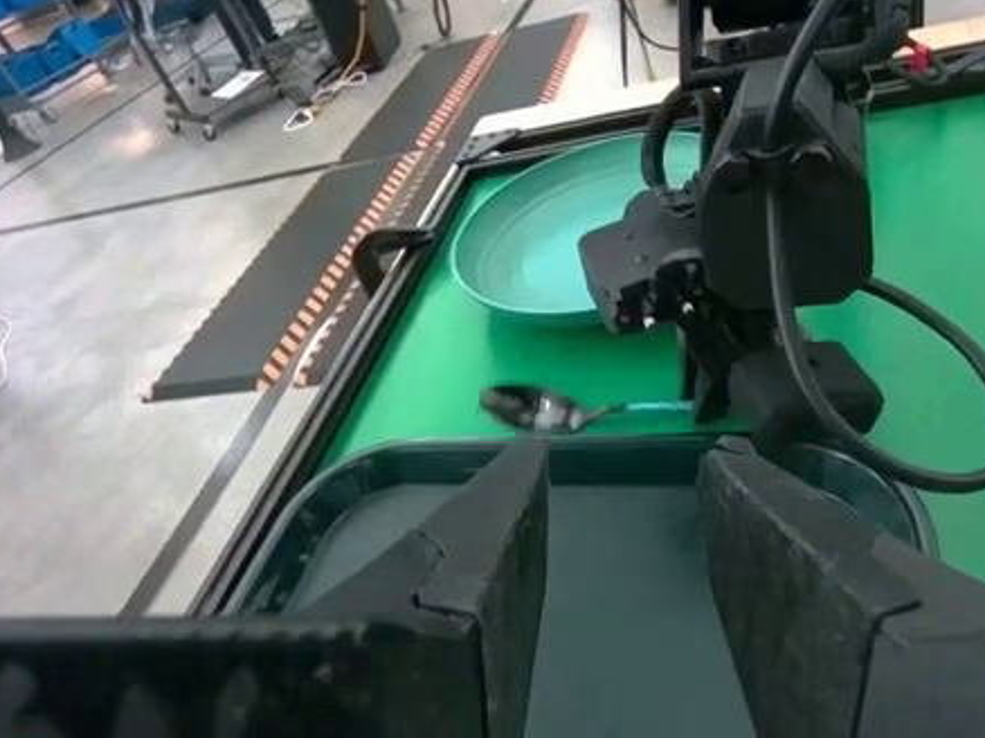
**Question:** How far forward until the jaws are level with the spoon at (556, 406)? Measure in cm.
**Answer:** Approximately 32.5 cm

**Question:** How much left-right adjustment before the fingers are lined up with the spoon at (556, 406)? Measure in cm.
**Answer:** Left: 1.2 cm

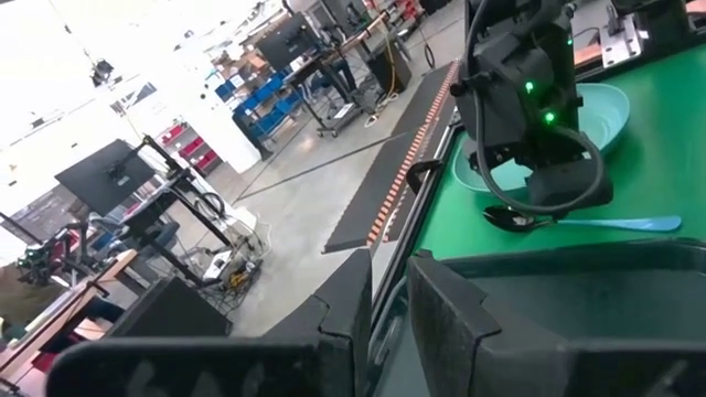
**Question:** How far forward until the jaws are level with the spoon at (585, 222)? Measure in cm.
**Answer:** Approximately 28.0 cm

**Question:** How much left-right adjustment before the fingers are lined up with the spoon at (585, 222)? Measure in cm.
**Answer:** Right: 25.3 cm

